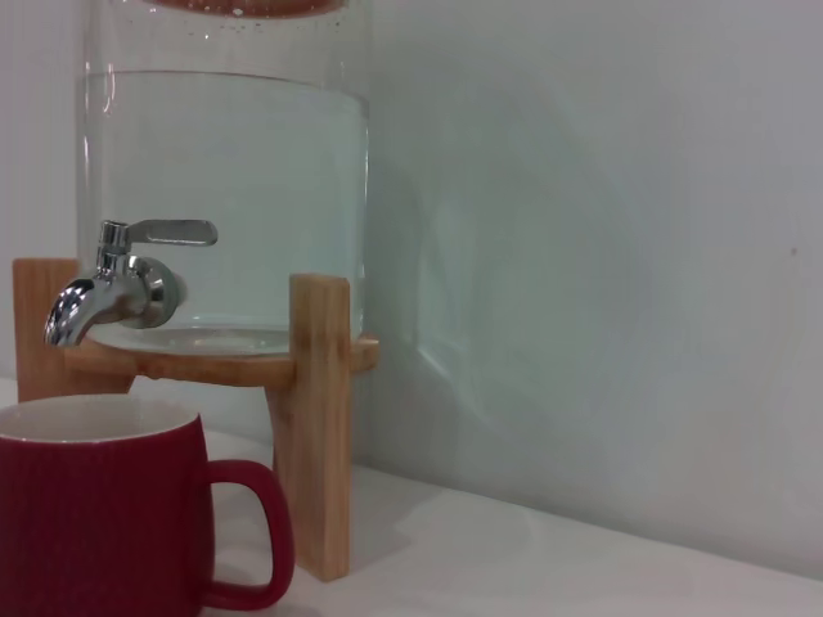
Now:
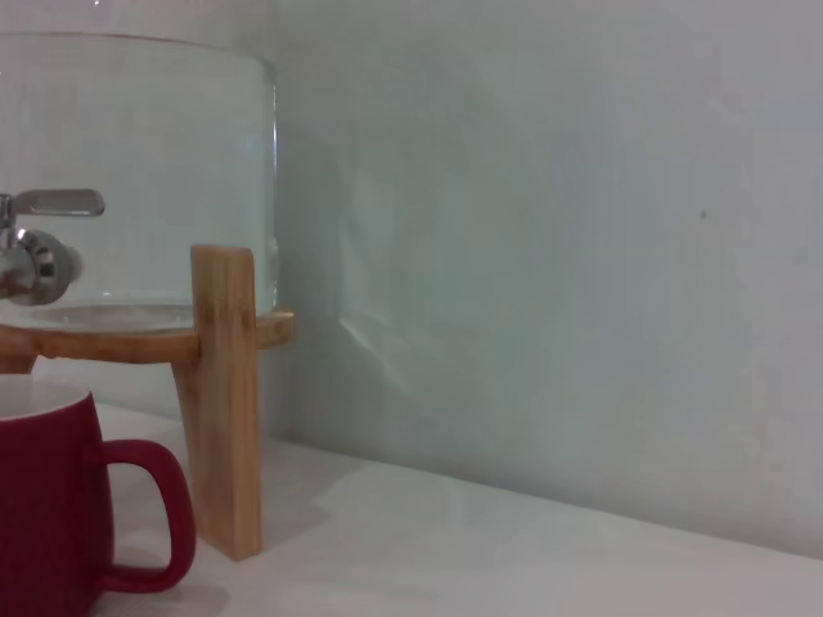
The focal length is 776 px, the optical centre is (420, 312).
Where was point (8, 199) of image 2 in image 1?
[125, 228]
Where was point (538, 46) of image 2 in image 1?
[626, 81]
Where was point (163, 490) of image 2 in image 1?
[266, 510]
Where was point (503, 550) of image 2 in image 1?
[589, 584]
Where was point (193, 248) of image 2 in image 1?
[292, 277]
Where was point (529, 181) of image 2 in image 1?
[614, 213]
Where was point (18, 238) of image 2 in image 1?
[130, 264]
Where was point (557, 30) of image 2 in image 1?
[646, 65]
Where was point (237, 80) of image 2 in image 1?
[335, 116]
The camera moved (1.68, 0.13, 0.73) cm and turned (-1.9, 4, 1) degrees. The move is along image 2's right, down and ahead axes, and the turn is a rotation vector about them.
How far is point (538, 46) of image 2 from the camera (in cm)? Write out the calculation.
Match in image 1: (626, 81)
Lens distortion: small
Without the rotation = (626, 81) rotated by (1.9, -4, -1) degrees = (567, 53)
Disparity in x = 567 − 538 = 29 px
Pixels from centre = 567 − 420 = 147 px
Depth = (focal length × move right − pixels from centre × move ahead) / disparity = (776 × 1.68 − 147 × 0.73) / 29 = (1303.68 − 107.31) / 29 = 1196.37 / 29 = 41.3 cm
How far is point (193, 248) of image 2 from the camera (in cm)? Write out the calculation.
Match in image 1: (292, 277)
Lens distortion: small
Without the rotation = (292, 277) rotated by (1.9, -4, -1) degrees = (234, 253)
Disparity in x = 234 − 193 = 41 px
Pixels from centre = 234 − 420 = -186 px
Depth = (focal length × move right − pixels from centre × move ahead) / disparity = (776 × 1.68 − (-186) × 0.73) / 41 = (1303.68 − (-135.78)) / 41 = 1439.46 / 41 = 35.1 cm
